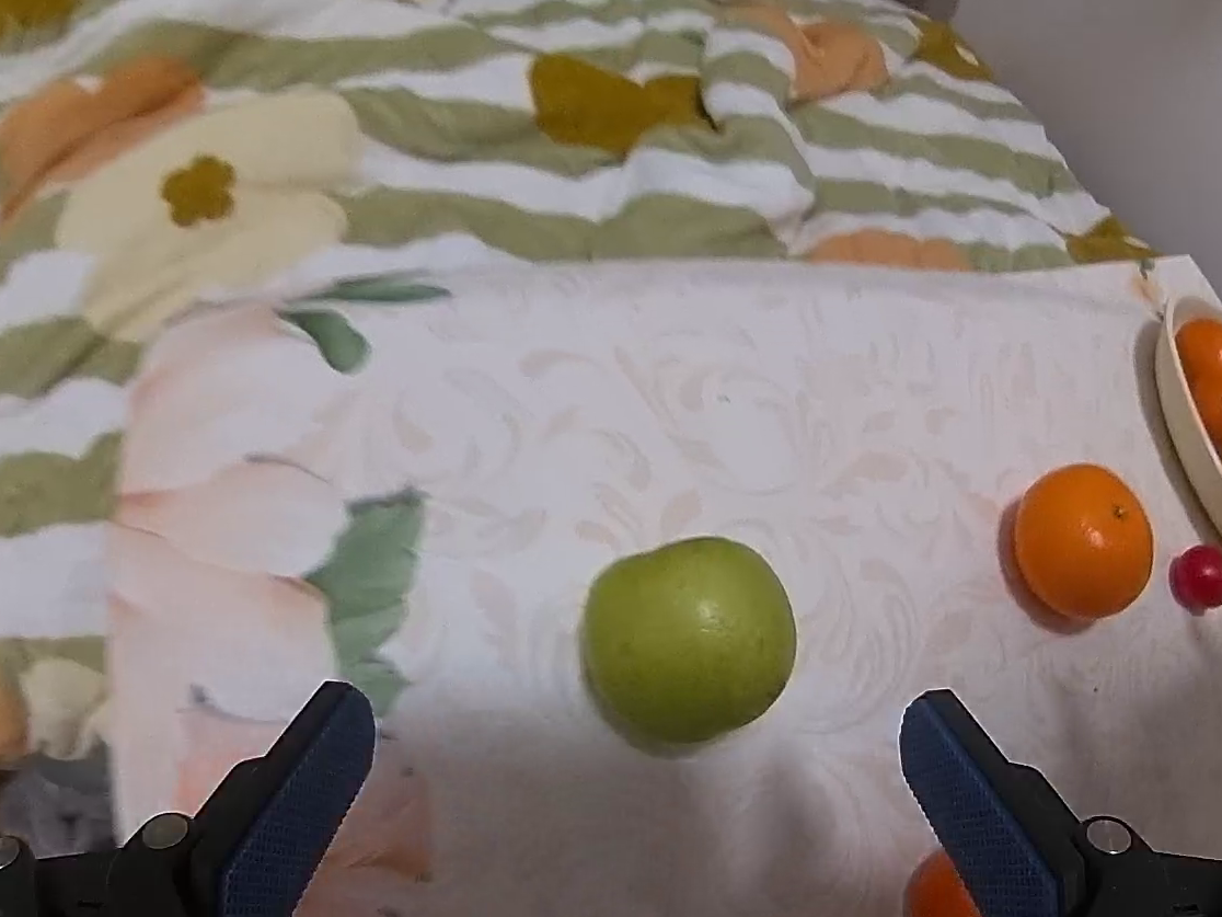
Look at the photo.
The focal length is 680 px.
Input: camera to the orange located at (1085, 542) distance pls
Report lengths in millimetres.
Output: 191 mm.
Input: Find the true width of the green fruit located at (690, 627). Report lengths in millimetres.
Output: 50 mm.
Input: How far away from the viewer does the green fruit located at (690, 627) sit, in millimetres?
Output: 145 mm.
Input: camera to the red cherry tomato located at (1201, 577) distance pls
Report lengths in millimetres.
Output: 228 mm.
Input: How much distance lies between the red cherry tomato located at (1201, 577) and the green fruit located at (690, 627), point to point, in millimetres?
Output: 259 mm.
